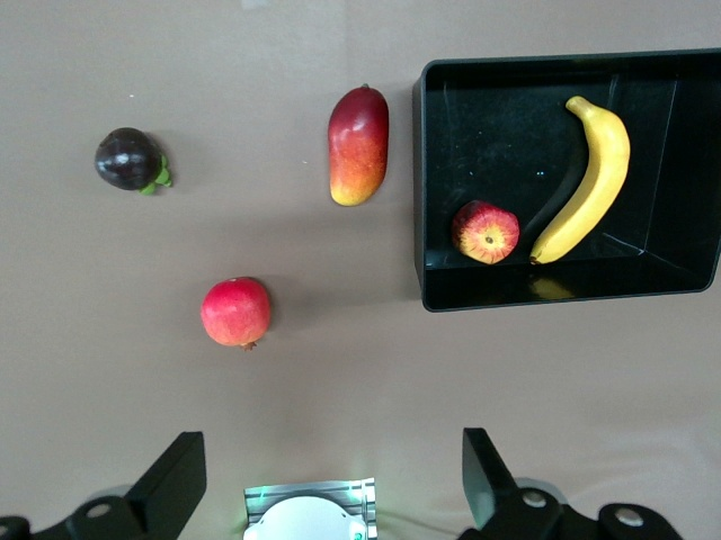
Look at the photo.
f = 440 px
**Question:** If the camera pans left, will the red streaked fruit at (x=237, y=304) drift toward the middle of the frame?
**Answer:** yes

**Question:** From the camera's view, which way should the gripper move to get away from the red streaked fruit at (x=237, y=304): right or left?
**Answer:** right

